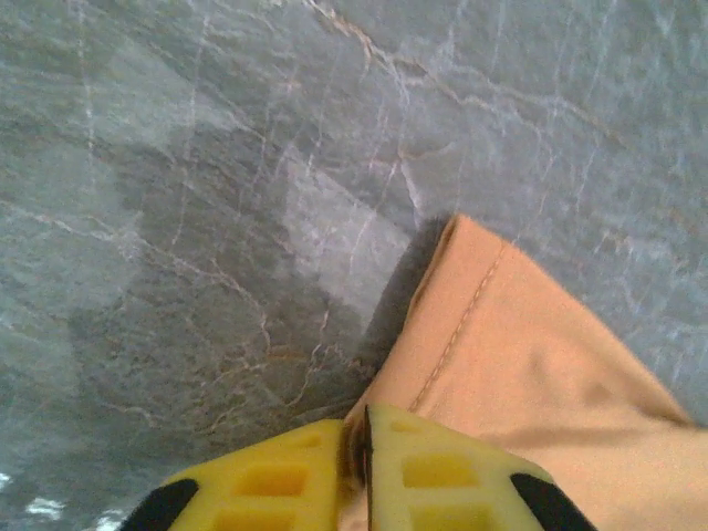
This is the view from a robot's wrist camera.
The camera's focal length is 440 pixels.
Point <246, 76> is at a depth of 0.082 m.
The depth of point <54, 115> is 0.074 m.
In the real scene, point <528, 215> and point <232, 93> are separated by 0.073 m, point to point.
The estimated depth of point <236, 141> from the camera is 0.083 m.
